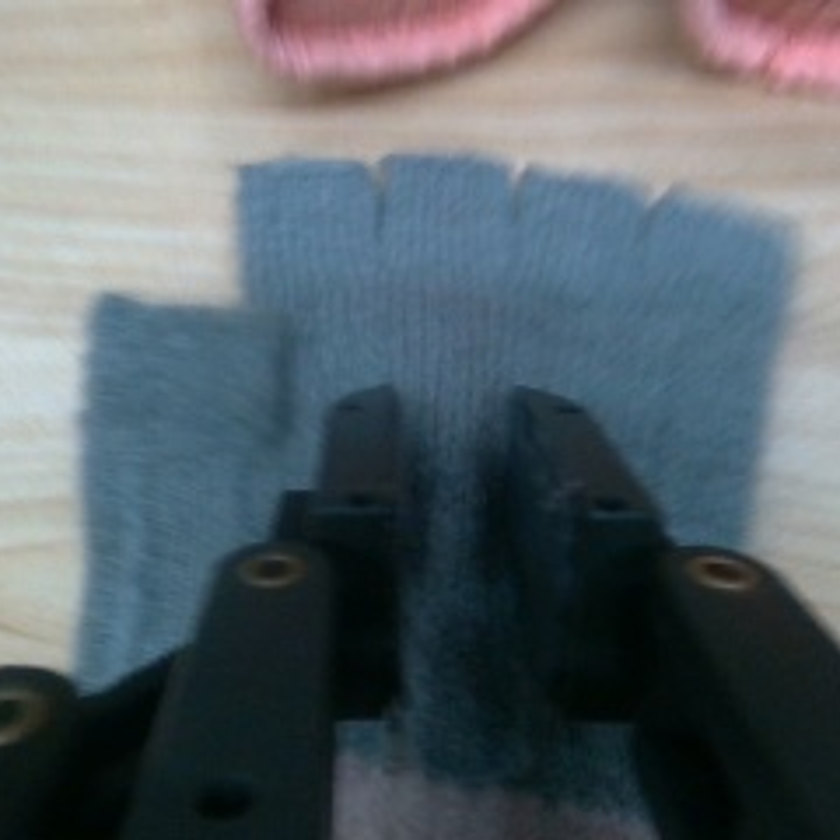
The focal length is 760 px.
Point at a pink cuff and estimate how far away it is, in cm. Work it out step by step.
Pixel: (418, 40)
Edge pixels: (250, 40), (505, 40)
Size in pixels = 505 - 250 = 255 px
Actual size ≈ 5.0 cm
Depth = focal length × actual size / size in pixels = 760 × 5.0 / 255 = 14.9 cm
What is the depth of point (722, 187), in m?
0.142
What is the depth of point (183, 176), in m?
0.153
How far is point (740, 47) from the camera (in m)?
0.143
